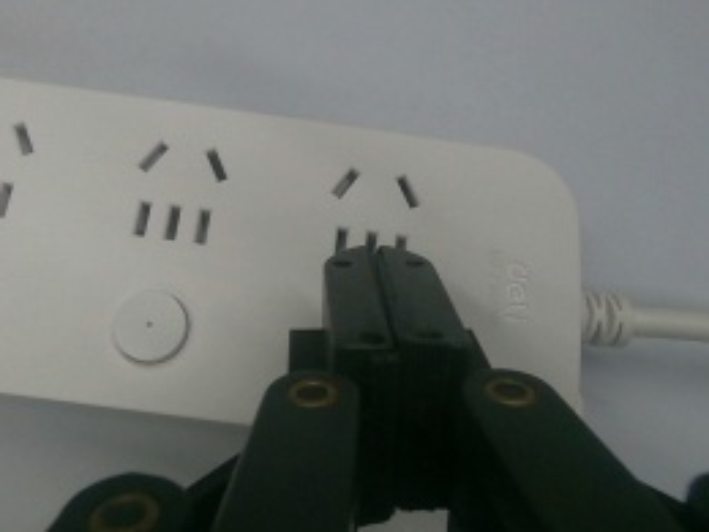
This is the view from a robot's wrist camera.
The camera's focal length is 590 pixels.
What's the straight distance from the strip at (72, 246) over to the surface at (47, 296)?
Approximately 1.1 centimeters.

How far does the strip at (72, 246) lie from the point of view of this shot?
Approximately 11.6 centimeters.

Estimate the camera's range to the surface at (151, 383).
That's 11.2 centimeters.

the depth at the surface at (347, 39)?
That's 17.6 centimeters.

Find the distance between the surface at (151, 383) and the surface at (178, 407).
approx 0.7 centimeters

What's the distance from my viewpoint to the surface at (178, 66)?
Roughly 16.5 centimeters.

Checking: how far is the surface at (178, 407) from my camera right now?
11.2 centimeters.

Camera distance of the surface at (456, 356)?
It's about 7.5 centimeters away.

